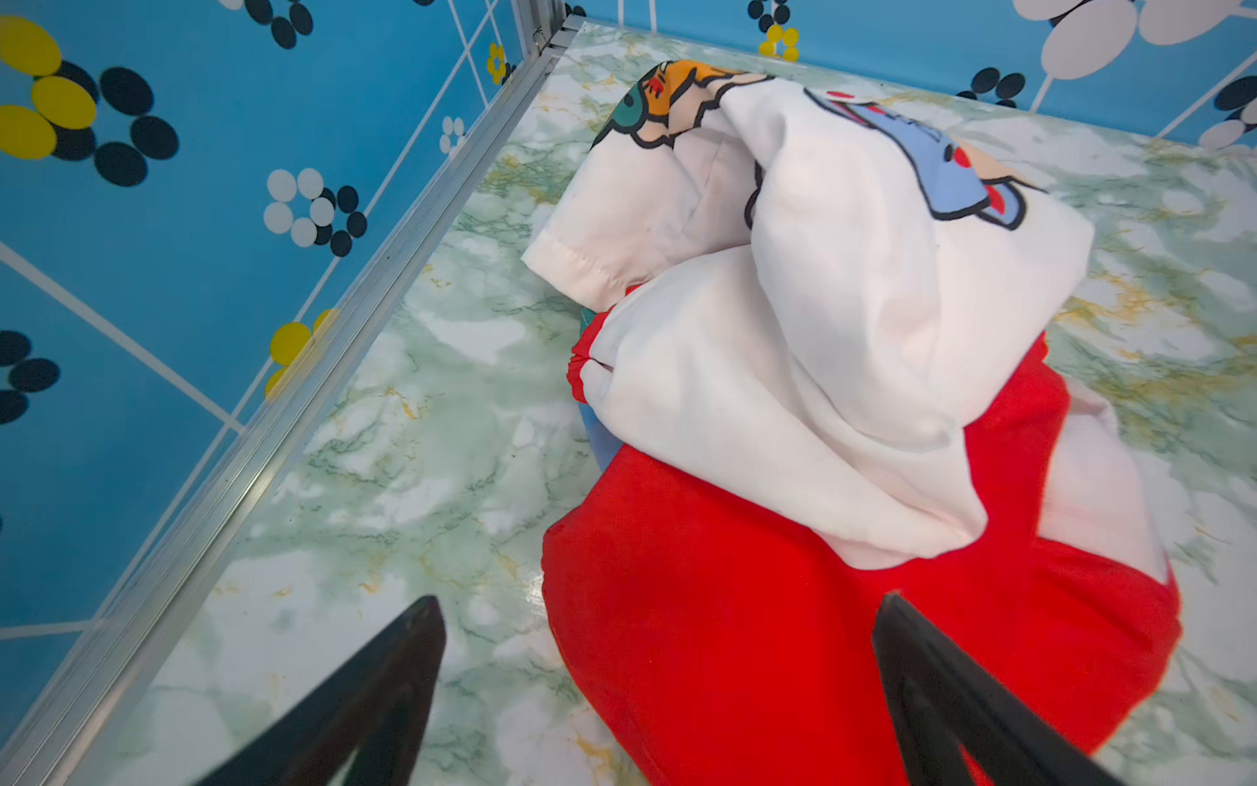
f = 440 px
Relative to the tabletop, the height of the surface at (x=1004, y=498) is 5.5 centimetres.
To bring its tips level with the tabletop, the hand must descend 12.0 centimetres.
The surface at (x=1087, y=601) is 4.4 centimetres above the tabletop.
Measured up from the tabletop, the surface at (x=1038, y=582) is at 4.4 centimetres.
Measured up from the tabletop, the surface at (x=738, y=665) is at 3.3 centimetres.
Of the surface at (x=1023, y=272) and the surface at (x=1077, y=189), the surface at (x=1077, y=189) is lower.
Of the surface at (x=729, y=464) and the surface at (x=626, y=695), the surface at (x=729, y=464) is higher.
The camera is 22.7 centimetres above the tabletop.
